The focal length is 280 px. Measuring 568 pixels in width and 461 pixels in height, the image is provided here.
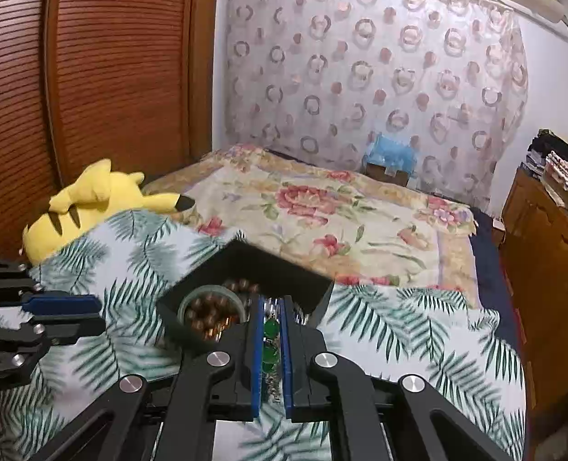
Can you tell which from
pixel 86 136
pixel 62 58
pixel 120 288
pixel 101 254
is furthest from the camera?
pixel 86 136

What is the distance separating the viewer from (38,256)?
1.645 ft

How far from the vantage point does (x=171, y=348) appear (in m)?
0.26

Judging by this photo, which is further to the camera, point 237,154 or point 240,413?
point 237,154

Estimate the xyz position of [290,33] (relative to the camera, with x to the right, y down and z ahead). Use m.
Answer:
(0.064, -1.461, 1.707)

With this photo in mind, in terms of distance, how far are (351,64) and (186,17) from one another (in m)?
1.18

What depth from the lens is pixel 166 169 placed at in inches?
50.67

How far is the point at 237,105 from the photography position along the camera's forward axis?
217.2 cm

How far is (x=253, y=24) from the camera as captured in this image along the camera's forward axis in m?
1.75

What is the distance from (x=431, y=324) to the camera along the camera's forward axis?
0.30 m

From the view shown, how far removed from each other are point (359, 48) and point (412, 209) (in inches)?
48.98

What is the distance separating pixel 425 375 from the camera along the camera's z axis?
0.24 meters

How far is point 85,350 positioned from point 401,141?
2.07 metres

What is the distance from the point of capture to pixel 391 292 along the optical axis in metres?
0.69

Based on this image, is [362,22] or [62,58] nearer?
[62,58]

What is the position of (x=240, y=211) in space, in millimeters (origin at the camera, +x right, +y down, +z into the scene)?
(-163, -71, 1038)
